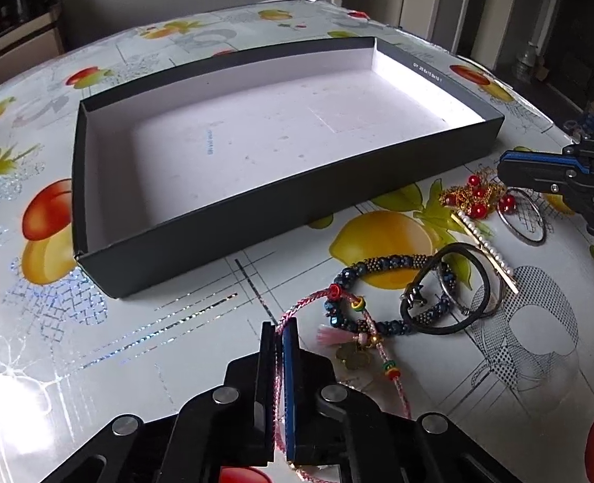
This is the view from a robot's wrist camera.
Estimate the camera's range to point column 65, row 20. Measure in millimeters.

Approximately 792 mm.

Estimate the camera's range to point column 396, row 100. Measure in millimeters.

Approximately 273 mm.

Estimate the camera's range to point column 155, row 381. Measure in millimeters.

Approximately 124 mm.

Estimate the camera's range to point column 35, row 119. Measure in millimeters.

Approximately 265 mm.

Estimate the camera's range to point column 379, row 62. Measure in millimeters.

Approximately 301 mm.

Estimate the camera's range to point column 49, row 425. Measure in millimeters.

Approximately 102 mm.

